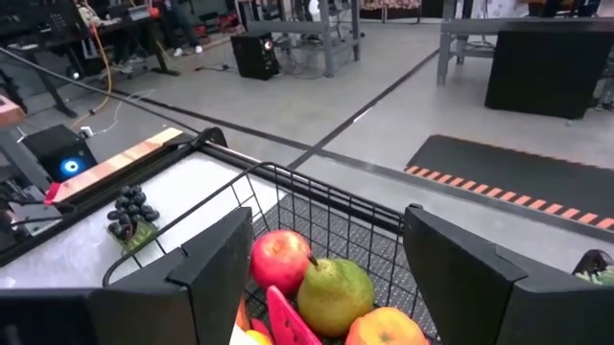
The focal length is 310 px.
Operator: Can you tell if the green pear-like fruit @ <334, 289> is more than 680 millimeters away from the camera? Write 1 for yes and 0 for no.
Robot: 0
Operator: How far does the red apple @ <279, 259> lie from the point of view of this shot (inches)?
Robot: 13.8 inches
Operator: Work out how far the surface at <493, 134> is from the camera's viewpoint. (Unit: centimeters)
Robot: 208.7 centimeters
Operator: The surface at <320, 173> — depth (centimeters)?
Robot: 202.6 centimeters
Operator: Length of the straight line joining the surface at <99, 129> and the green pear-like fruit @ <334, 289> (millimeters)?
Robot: 3393 millimeters
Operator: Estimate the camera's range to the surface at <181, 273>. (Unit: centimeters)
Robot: 6.2 centimeters
